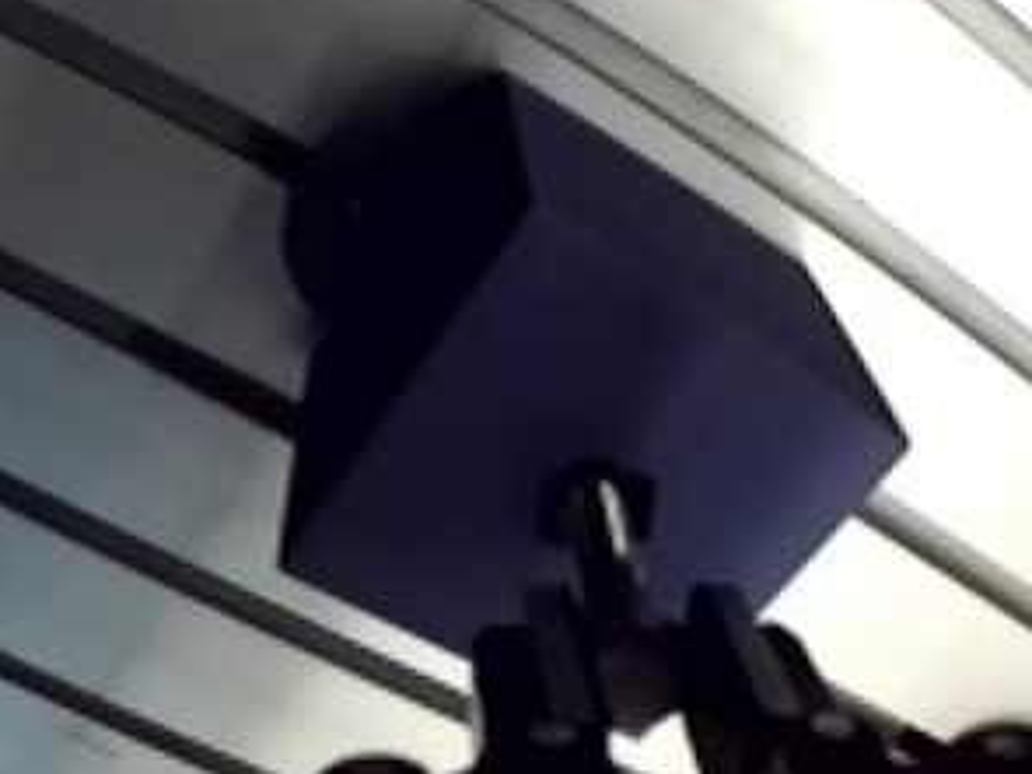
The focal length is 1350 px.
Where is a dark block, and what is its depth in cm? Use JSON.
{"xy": [578, 323], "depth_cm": 19.3}
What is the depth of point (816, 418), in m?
0.201
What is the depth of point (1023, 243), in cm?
25.7
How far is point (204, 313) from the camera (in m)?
0.270
